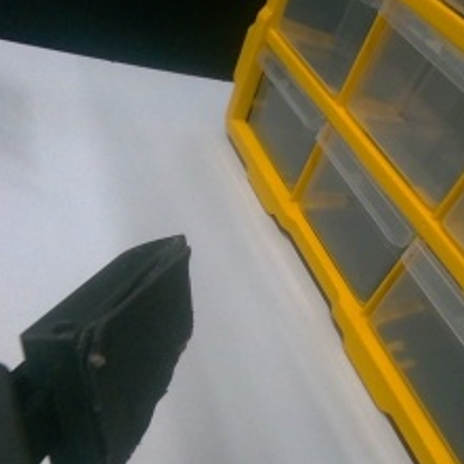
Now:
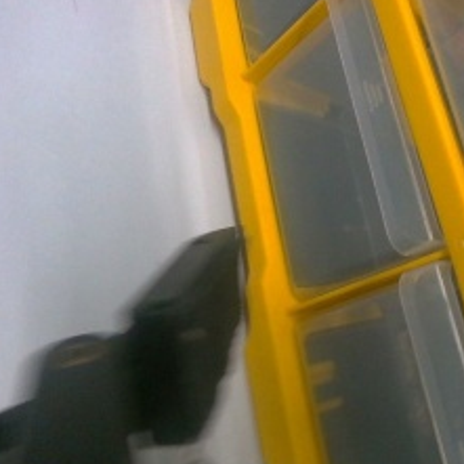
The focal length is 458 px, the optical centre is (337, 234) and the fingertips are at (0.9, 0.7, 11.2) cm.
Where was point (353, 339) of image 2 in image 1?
[410, 323]
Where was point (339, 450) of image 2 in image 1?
[421, 384]
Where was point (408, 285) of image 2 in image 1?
[410, 262]
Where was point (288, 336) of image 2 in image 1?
[367, 329]
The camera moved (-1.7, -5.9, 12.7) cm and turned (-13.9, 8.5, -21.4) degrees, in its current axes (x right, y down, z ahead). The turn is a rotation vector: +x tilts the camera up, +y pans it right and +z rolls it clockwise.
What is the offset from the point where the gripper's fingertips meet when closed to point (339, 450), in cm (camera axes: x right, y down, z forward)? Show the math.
In image 1: (421, 384)
Lens distortion: small
Corrected for the turn = (421, 384) rotated by (13.9, -8.5, 21.4) degrees = (314, 276)
Parallax in y = 276 - 450 = -174 px
Pixels from centre = 276 - 234 = 42 px
Depth = (focal length * move down - pixels from centre * move ahead) / parallax = (458 * (-5.9) - 42 * 12.7) / (-174) = (-2702.2 - 533.4) / (-174) = -3235.6 / (-174) = 18.6 cm
Right of the camera = (x - centre x) * depth / focal length = (339 - 337) * 18.6 / 458 = 0.1 cm
Down from the camera = (y - centre y) * depth / focal length = (450 - 234) * 18.6 / 458 = 8.8 cm
From the fingertips = (right, down, depth) - fingertips = (0.1, 8.8, 18.6) - (0.9, 0.7, 11.2) = (-0.8, 8.1, 7.4) cm
If I closed now, would that point be between the fingertips? no
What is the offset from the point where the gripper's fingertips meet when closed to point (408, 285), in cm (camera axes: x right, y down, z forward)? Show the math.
In image 1: (410, 262)
Lens distortion: small
Corrected for the turn = (410, 262) rotated by (13.9, -8.5, 21.4) degrees = (349, 165)
Parallax in y = 165 - 285 = -120 px
Pixels from centre = 165 - 234 = -69 px
Depth = (focal length * move down - pixels from centre * move ahead) / parallax = (458 * (-5.9) - (-69) * 12.7) / (-120) = (-2702.2 - (-876.3)) / (-120) = -1825.9 / (-120) = 15.2 cm
Right of the camera = (x - centre x) * depth / focal length = (408 - 337) * 15.2 / 458 = 2.4 cm
Down from the camera = (y - centre y) * depth / focal length = (285 - 234) * 15.2 / 458 = 1.7 cm
From the fingertips = (right, down, depth) - fingertips = (2.4, 1.7, 15.2) - (0.9, 0.7, 11.2) = (1.5, 1.0, 4.0) cm
If I closed now, would that point be between the fingertips? no
